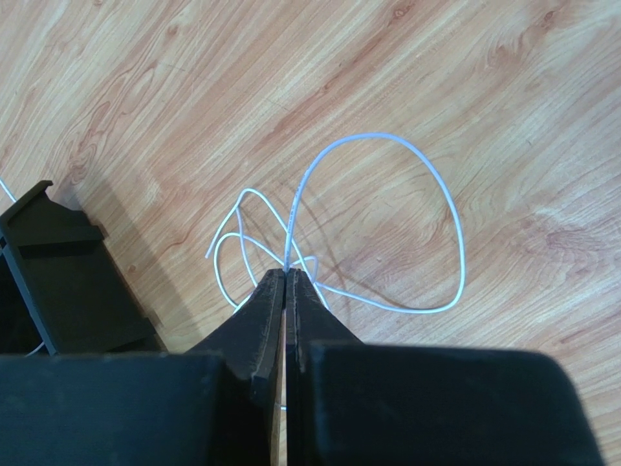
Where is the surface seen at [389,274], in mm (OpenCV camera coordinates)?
(45, 24, 242)

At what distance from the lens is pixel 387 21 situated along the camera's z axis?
22.9cm

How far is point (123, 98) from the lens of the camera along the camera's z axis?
1.027ft

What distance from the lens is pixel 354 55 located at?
0.24 meters

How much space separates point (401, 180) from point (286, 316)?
15.4cm

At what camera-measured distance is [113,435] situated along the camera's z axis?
29 millimetres

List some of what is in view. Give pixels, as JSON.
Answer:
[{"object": "loose white cable", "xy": [380, 136]}]

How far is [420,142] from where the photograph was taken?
22.8cm

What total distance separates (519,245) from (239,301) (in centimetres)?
17.5

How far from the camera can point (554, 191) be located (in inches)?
8.10

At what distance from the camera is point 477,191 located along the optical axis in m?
0.22

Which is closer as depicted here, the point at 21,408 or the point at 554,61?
the point at 21,408

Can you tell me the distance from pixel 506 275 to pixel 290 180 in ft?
0.43

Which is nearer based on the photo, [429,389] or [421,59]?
[429,389]

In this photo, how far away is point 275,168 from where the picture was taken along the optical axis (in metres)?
0.27

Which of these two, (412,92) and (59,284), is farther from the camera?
(59,284)

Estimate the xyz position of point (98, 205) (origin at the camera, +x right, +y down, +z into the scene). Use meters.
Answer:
(-0.177, -0.023, 0.336)
